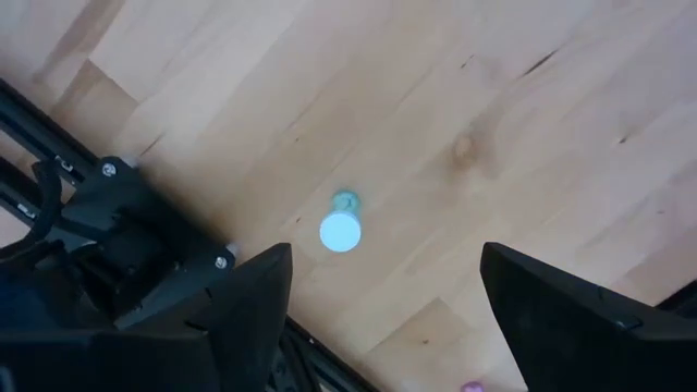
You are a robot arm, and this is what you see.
Tell me how wide the white round cap is. Edge to edge, the white round cap spans 2.7 centimeters.
How far does the camera sit from the white round cap? In this image, the depth of the white round cap is roughly 22.8 centimeters.
